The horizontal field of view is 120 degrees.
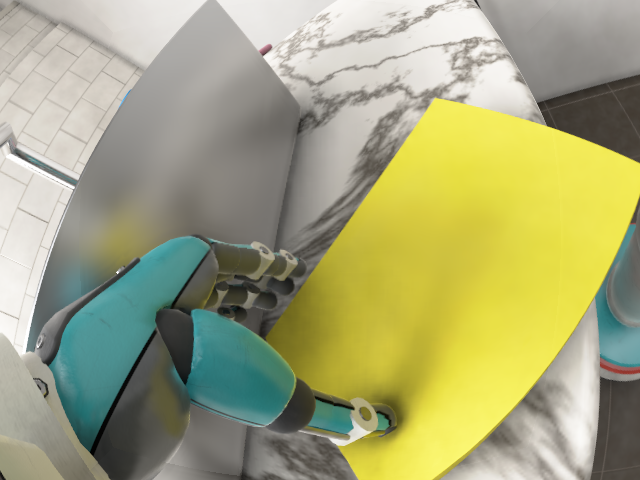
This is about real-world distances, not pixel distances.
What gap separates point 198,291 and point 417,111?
0.158 meters

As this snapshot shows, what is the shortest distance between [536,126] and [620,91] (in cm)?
128.5

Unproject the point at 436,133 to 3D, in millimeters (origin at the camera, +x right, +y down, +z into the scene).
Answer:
(46, -42, 109)

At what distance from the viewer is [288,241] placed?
201 mm

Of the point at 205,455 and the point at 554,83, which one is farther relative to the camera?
the point at 554,83

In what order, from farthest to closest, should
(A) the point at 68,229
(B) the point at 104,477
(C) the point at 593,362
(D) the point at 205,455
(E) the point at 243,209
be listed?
(E) the point at 243,209 > (D) the point at 205,455 > (A) the point at 68,229 > (C) the point at 593,362 > (B) the point at 104,477

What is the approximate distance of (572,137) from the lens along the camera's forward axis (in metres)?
0.070

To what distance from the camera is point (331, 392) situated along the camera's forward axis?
9.9 centimetres

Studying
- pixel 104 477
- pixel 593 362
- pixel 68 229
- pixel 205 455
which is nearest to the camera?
pixel 104 477

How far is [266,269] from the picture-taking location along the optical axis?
115 millimetres

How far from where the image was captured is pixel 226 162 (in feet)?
0.578

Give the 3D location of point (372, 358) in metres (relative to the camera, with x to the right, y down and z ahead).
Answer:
(0.017, 0.039, 0.094)

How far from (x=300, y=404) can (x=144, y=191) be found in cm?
12.0

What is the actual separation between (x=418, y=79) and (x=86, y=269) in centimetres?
21.2

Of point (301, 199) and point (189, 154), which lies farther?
point (301, 199)

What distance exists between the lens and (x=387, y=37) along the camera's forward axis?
0.221 meters

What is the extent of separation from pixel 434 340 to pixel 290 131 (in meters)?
0.204

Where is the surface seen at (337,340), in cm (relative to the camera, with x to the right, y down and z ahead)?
(0.6, 3.6, 10.5)

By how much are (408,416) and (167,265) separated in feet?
0.263

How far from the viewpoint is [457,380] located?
0.072m

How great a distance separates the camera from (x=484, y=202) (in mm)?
86

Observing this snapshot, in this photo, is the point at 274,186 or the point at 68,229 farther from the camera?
the point at 274,186

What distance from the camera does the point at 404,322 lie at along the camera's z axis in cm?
9.1
